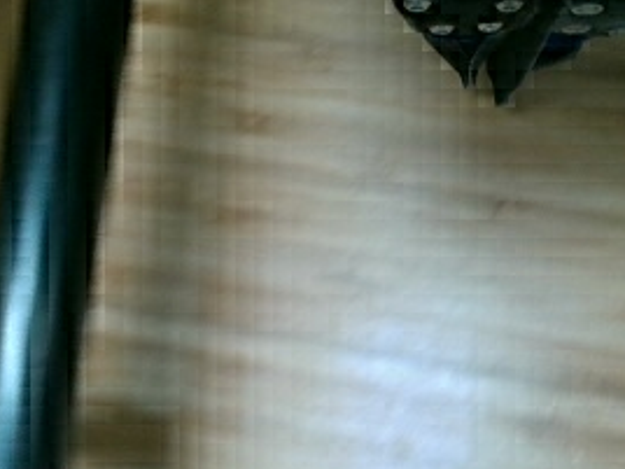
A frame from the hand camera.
<question>The spot at x=539, y=94 is how far from the camera, in millimetres?</question>
<answer>approx. 195 mm</answer>
<question>Give me the direct distance from the handle at x=43, y=229 to the spot at x=192, y=134. Give it in millimetres.</question>
<answer>approx. 78 mm</answer>
<question>Depth of the spot at x=423, y=271 from the viewer, in millimetres?</question>
<answer>approx. 200 mm</answer>
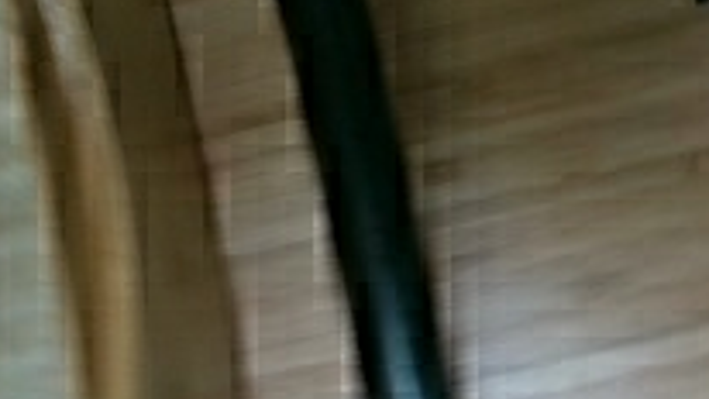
<question>The handle at x=339, y=156 is how far from the camera, in millimetres?</question>
<answer>approx. 248 mm</answer>
<question>Give me the direct distance from the spot at x=449, y=173 to the handle at x=339, y=156. Give it in millimetres.</question>
<answer>approx. 75 mm</answer>
<question>Depth of the spot at x=32, y=46 from the viewer, in millimetres?</question>
<answer>approx. 236 mm</answer>
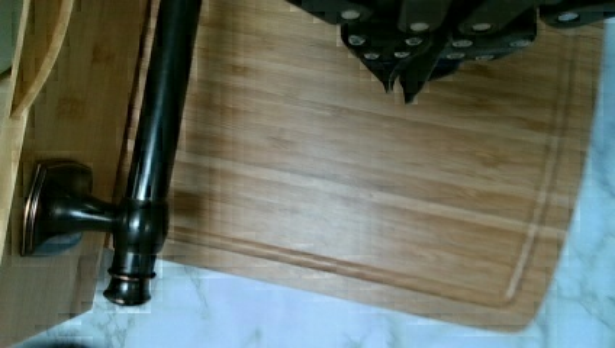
<question>The spot at x=470, y=152 is how far from the camera, in millimetres?</question>
<answer>approx. 293 mm</answer>
<question>Give me the direct distance from the handle at x=163, y=109 to the cutting board at x=363, y=196. Give it in millimetres.</question>
<answer>approx. 137 mm</answer>
<question>Depth of the handle at x=163, y=109 from the viewer, in millimetres?</question>
<answer>approx. 241 mm</answer>
